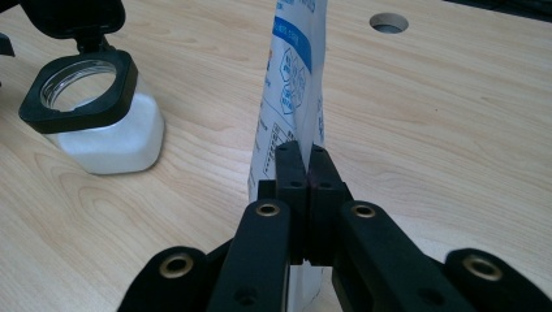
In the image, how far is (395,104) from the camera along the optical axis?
289 millimetres

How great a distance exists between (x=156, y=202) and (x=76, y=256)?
0.232 feet

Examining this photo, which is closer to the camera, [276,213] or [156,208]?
[276,213]

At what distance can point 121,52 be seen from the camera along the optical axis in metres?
0.23

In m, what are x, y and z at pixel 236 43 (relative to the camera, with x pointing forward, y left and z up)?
(0.365, 0.051, 0.145)

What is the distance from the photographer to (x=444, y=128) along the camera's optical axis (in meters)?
0.27

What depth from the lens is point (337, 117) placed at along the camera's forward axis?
284 mm

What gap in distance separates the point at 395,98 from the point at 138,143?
25.1 centimetres

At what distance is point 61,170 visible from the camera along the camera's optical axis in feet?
0.88

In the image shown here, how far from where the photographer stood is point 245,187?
24.5 cm

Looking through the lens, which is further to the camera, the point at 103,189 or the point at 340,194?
the point at 103,189

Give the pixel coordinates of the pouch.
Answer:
[293, 83]

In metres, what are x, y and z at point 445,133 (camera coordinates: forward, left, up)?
(0.265, -0.160, 0.021)

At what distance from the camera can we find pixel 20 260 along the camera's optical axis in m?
0.22

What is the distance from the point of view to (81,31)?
23.1 cm

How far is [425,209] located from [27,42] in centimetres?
54.2

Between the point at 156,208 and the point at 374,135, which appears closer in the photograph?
the point at 156,208

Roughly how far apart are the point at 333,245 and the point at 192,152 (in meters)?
0.21
